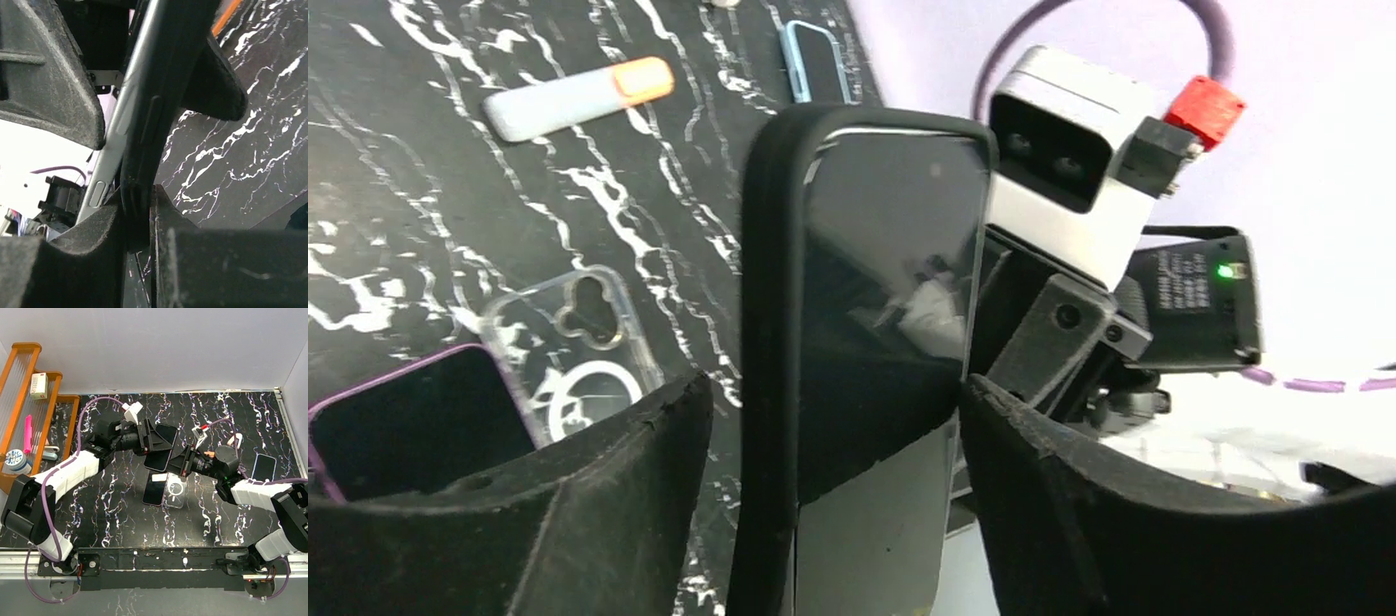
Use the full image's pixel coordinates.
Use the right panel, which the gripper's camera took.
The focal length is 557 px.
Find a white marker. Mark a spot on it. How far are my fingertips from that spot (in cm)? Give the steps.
Where the fingertips would meet: pixel (833, 378), depth ≈ 14.9 cm
White marker: pixel (578, 97), depth ≈ 29.8 cm
Ahead = object depth − fingertip depth = 29.8 − 14.9 = 14.9 cm
Right of the fingertips ≈ -14.0 cm
Down from the fingertips ≈ -13.5 cm
Total distance = √(ahead² + right² + down²) = √(14.9² + (-14.0)² + (-13.5)²) = 24.5 cm
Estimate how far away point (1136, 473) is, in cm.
8.0
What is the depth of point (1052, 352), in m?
0.172
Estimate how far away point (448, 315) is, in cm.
24.7
